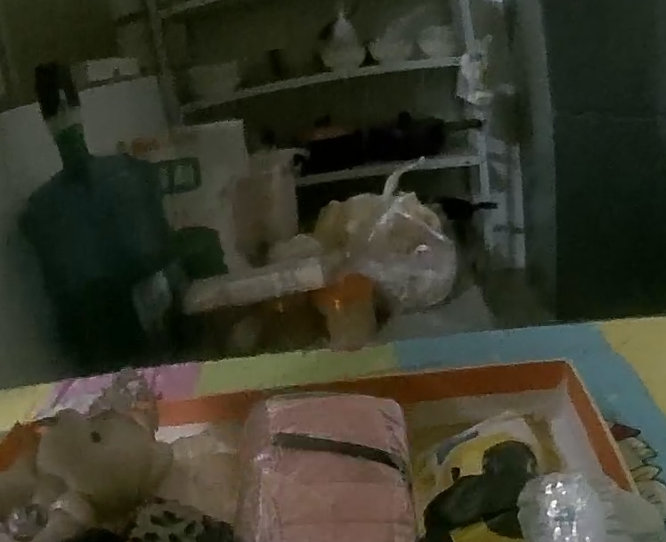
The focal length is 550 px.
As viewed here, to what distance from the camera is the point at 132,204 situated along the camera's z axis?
2.960 ft

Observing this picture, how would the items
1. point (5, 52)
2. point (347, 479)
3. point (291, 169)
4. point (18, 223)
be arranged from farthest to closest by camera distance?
1. point (291, 169)
2. point (5, 52)
3. point (18, 223)
4. point (347, 479)

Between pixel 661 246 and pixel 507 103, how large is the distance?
0.74 meters

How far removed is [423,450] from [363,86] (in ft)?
6.20

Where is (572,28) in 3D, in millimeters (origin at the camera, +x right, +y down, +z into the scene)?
(701, -772, 1438)

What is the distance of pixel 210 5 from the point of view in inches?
66.91

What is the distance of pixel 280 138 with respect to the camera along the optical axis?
1.98 meters

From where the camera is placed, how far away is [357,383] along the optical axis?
0.25m

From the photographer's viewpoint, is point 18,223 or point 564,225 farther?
point 564,225

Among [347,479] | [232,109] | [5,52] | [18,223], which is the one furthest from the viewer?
[232,109]

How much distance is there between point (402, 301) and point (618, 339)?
2.164 ft

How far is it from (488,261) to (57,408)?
6.402ft

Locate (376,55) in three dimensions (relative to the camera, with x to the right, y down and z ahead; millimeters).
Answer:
(139, -720, 1720)

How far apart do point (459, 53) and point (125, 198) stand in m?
1.26

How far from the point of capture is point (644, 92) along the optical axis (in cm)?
150.0

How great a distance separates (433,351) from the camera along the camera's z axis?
1.076 feet

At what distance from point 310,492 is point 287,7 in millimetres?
2041

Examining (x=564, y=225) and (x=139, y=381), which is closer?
(x=139, y=381)

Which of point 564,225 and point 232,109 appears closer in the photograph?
point 564,225

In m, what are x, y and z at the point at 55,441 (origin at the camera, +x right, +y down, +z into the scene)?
(-0.099, 0.056, 0.170)

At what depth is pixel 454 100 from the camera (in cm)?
197.2

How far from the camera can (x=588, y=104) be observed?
153.1 cm

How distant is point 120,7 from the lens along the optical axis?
1697 mm
